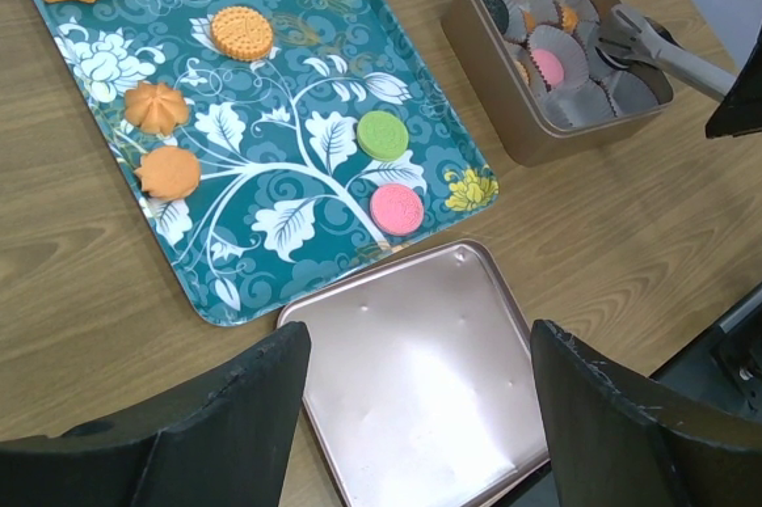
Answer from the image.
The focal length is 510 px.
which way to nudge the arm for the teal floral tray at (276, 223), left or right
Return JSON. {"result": "left"}
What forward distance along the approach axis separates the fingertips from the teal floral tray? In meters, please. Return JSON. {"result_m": 0.183}
